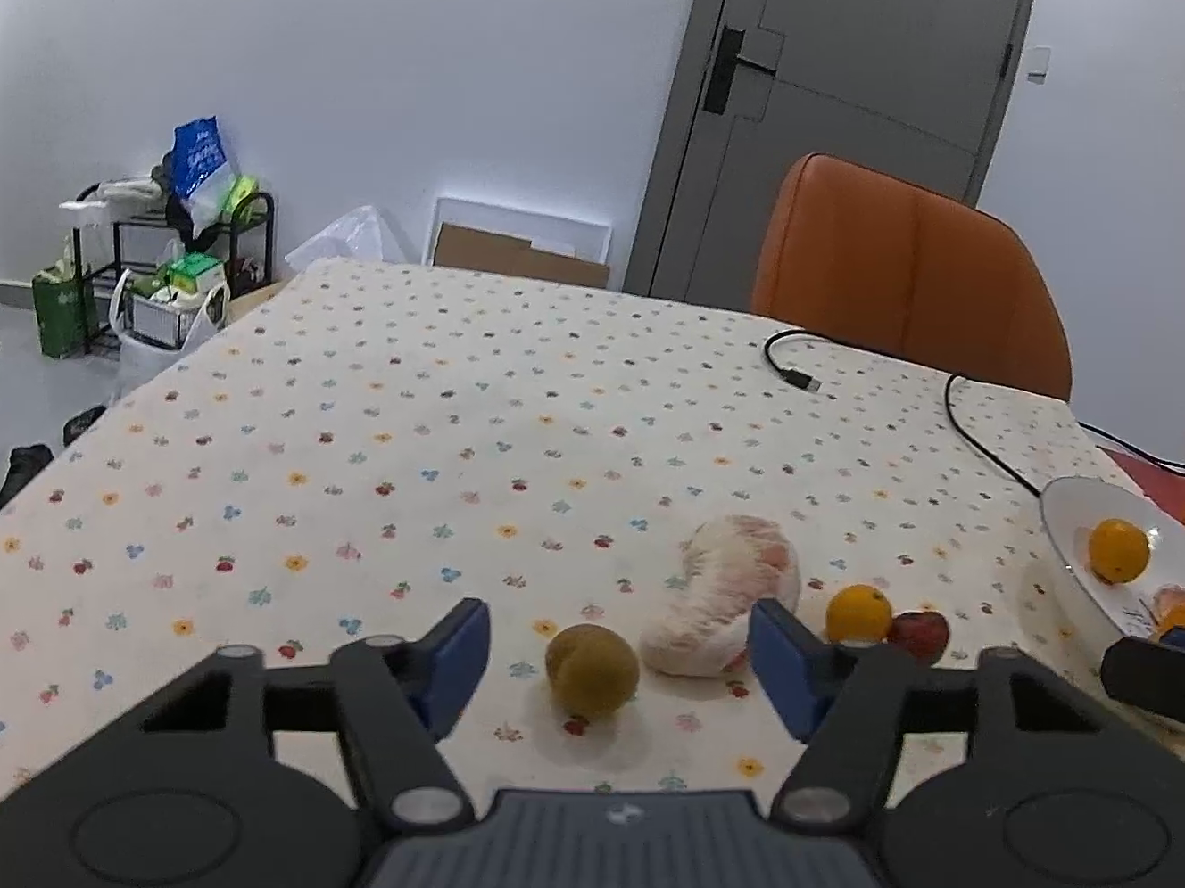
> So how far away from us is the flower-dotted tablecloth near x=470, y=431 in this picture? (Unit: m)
Approximately 0.305 m.
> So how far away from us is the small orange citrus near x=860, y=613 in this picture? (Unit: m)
Approximately 0.225 m.
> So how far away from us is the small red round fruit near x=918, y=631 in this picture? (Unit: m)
Approximately 0.222 m.
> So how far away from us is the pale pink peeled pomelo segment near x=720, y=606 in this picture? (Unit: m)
Approximately 0.219 m.
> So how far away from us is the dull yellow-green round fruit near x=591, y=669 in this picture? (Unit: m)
Approximately 0.179 m.
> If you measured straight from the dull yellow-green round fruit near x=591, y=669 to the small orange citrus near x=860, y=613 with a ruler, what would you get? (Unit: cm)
The distance is about 10.5 cm.
